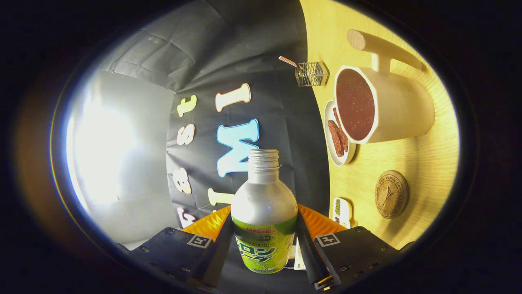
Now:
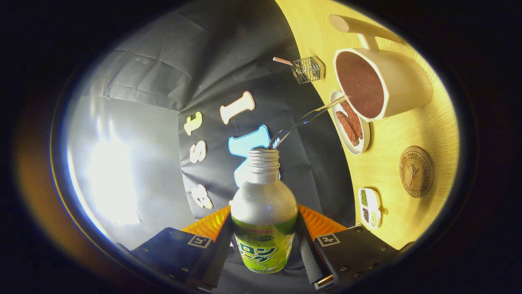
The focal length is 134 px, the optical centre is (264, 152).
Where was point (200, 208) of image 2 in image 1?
[179, 191]
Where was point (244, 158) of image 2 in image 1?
[230, 149]
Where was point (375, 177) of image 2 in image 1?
[352, 190]
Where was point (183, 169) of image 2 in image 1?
[168, 149]
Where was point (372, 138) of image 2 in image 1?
[356, 153]
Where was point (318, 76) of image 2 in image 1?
[319, 82]
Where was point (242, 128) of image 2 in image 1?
[233, 119]
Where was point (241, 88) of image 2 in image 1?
[241, 79]
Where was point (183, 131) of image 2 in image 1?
[175, 111]
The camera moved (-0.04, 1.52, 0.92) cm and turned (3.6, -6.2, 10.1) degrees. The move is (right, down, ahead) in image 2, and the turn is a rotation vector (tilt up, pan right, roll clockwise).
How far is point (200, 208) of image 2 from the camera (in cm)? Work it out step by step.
Same point in image 1: (179, 191)
Lens distortion: too large to triangulate
Depth by eye: about 96.4 cm
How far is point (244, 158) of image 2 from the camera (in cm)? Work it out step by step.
Same point in image 1: (230, 149)
Lens distortion: small
Corrected for the turn = (230, 149) rotated by (-3.6, 6.2, -10.1) degrees = (246, 162)
Shift in y = 162 - 158 = 4 px, too small to triangulate
Depth by eye: about 77.2 cm
